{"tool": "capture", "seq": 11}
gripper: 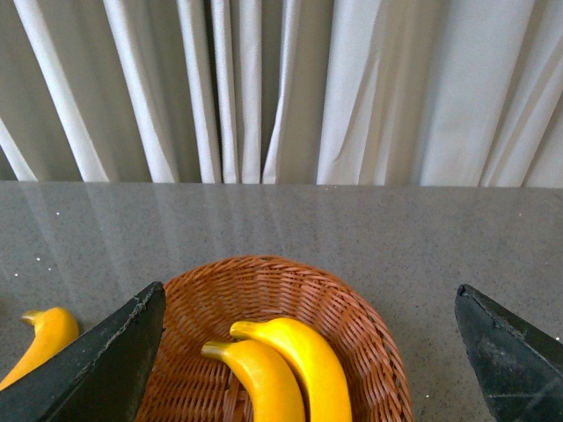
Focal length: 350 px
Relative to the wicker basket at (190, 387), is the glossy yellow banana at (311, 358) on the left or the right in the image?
right
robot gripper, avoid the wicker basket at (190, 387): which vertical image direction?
up
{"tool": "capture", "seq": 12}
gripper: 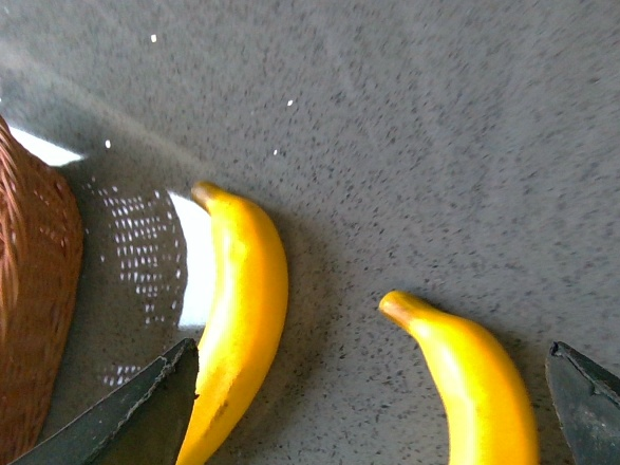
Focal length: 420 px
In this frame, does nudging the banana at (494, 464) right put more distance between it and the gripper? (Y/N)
Y
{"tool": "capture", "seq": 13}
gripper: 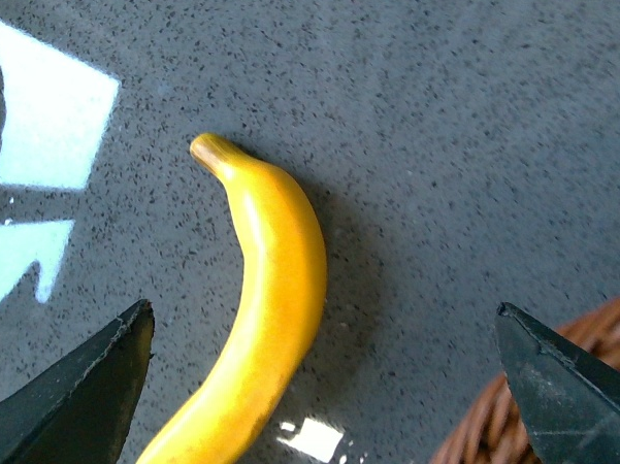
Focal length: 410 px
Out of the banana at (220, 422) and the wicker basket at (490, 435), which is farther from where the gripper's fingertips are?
banana
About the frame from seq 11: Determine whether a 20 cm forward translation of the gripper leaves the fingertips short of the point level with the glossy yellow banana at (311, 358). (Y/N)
N
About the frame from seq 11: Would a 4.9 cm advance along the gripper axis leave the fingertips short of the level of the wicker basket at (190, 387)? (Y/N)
Y
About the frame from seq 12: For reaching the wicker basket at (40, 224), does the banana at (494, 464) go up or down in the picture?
up
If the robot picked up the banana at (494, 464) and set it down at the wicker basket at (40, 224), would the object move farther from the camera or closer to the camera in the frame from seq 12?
farther
